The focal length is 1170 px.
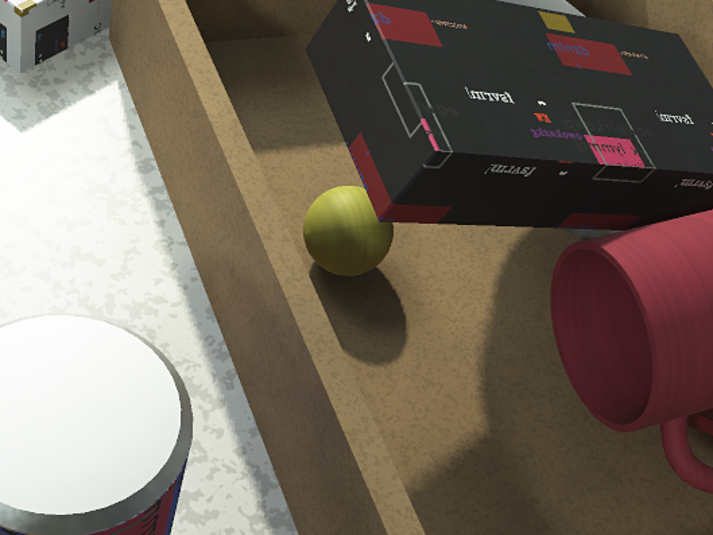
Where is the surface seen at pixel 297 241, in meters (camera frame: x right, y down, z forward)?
(-0.027, -0.012, 0.533)

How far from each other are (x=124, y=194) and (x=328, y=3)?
0.545 feet

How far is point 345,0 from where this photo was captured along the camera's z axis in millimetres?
432

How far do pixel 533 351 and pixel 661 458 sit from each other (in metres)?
0.071

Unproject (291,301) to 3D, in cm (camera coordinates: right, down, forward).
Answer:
(-2.3, 1.2, 41.5)

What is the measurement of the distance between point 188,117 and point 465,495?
19.3cm

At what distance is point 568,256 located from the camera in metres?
0.455

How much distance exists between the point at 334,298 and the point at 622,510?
150 mm

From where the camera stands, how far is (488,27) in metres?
0.454

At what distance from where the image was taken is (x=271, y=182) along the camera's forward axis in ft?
1.816

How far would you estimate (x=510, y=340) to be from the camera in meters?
0.523

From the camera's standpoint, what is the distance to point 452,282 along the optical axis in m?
0.538

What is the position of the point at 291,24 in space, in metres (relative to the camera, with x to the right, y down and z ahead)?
(-0.034, -0.129, 0.623)

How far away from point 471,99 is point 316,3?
0.731ft

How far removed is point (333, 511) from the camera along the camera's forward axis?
40.3 centimetres

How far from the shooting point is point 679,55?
52.5 cm

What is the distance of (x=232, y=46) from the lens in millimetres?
612

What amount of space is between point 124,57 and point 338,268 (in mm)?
164
